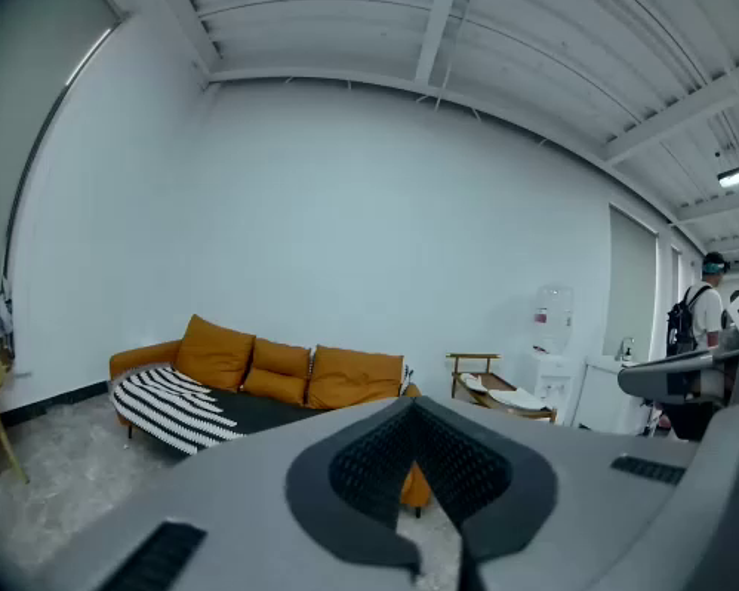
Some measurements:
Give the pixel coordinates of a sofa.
column 285, row 375
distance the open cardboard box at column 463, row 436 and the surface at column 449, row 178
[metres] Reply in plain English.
I don't see an open cardboard box.
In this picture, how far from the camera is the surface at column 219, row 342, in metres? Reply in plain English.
The camera is 1.27 meters from the surface at column 219, row 342.
